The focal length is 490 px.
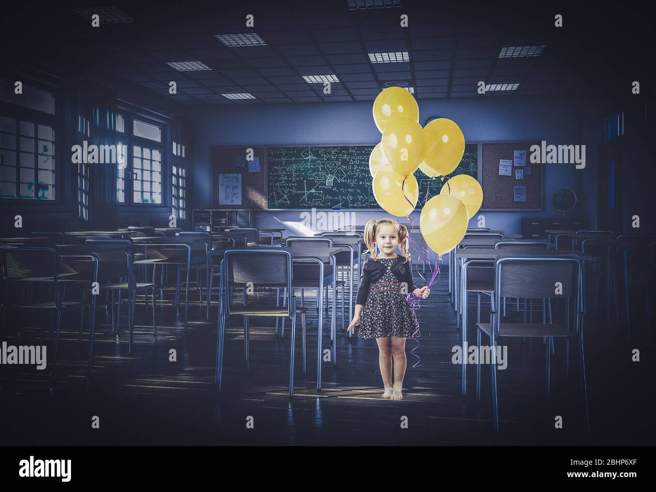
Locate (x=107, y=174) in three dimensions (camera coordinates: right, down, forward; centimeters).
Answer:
(-330, -107, 727)

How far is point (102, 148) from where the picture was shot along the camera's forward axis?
7.17 meters

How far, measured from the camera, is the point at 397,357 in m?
2.37

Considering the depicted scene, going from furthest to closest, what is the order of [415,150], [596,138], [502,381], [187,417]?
[596,138], [415,150], [502,381], [187,417]

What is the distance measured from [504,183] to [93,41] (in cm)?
693

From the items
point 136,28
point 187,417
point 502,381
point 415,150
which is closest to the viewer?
point 187,417

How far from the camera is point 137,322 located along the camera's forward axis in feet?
14.0

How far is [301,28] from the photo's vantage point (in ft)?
18.8

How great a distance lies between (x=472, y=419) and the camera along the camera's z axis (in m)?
2.16

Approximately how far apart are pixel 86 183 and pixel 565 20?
6.43 meters

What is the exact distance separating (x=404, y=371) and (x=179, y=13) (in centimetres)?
467

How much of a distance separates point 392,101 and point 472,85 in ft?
15.6

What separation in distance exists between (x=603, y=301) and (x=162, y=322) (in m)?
4.36

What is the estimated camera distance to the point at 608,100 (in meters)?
7.81

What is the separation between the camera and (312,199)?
9469mm

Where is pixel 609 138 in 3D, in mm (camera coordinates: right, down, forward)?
(4568, -1750, 7901)

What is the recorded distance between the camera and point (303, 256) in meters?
2.70

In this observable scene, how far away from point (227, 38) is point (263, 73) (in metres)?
1.46

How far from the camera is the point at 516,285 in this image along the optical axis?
2.14m

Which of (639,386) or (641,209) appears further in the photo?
(641,209)

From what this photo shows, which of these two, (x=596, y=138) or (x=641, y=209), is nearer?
(x=641, y=209)

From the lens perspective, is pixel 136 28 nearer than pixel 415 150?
No

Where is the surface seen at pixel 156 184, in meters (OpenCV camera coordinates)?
(-3.15, -1.13, 8.93)
